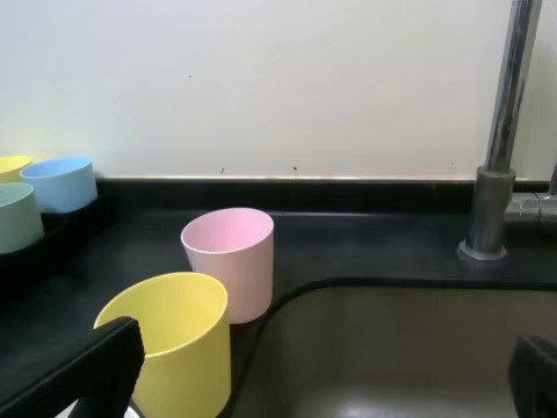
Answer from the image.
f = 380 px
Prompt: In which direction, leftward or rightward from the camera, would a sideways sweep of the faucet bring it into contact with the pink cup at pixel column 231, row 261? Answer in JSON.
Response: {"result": "leftward"}

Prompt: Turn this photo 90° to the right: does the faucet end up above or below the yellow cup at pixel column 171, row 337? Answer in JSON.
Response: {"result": "below"}

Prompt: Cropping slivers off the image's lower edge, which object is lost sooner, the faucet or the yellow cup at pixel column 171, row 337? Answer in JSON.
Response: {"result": "the yellow cup"}

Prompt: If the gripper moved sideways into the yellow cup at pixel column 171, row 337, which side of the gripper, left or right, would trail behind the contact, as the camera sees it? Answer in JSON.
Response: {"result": "right"}

